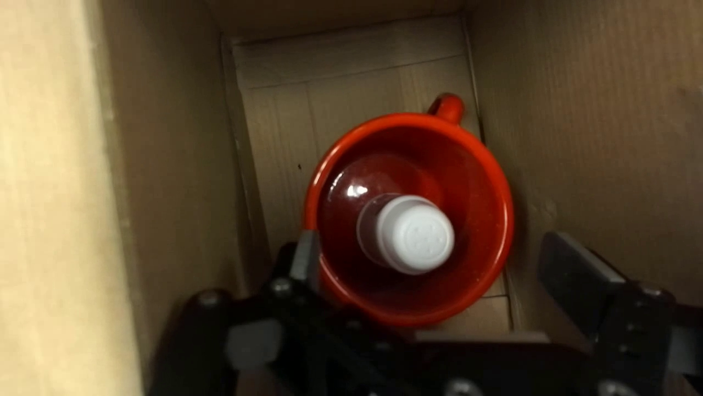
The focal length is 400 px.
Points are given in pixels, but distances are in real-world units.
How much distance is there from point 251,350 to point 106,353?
0.036 meters

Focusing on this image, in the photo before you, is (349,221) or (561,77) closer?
(561,77)

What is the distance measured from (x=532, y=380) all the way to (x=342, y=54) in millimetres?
218

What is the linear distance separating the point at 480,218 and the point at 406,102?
9.4 cm

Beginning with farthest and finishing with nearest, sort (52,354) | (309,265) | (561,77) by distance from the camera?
(561,77), (309,265), (52,354)

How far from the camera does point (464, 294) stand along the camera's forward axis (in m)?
0.188

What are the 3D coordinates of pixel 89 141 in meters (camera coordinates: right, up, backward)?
(-0.061, 0.013, -0.093)

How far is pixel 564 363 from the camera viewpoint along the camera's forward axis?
0.295ft

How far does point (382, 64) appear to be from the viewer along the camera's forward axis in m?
0.256

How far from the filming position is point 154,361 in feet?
0.324

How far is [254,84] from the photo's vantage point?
0.828ft

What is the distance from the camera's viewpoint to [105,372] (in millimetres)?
92

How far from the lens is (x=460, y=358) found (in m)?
0.088

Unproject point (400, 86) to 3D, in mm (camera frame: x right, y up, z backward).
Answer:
(31, 72, -257)

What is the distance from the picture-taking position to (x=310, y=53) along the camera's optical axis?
25.4 cm

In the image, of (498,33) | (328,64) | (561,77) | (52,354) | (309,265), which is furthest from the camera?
(328,64)

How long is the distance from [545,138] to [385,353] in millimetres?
146

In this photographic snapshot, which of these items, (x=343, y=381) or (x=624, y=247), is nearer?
(x=343, y=381)

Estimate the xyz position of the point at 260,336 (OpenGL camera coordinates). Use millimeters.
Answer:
(-26, -39, -113)

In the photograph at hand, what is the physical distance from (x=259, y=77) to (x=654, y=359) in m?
0.235

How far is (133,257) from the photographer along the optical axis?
9.6cm

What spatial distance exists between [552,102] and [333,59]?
0.134m

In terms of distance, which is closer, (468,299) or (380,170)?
(468,299)
